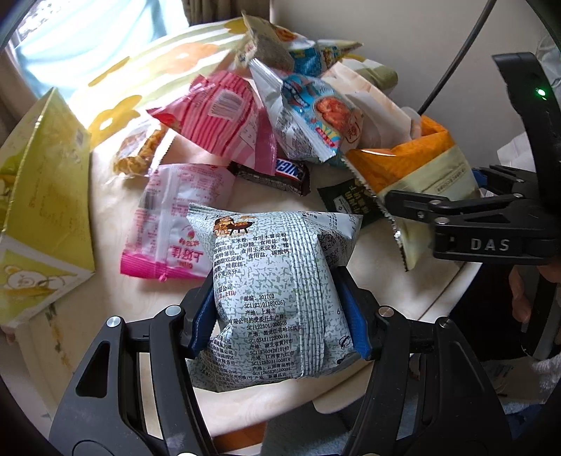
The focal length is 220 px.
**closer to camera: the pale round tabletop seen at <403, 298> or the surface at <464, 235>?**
the surface at <464, 235>

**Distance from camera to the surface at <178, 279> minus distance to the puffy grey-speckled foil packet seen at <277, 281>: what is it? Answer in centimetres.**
around 8.1cm

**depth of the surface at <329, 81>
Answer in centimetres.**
around 27.4cm

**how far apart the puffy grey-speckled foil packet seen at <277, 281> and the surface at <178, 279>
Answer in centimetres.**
around 12.1cm

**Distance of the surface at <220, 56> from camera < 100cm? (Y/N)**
Y

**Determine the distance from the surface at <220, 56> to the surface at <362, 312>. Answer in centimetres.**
around 82.3cm

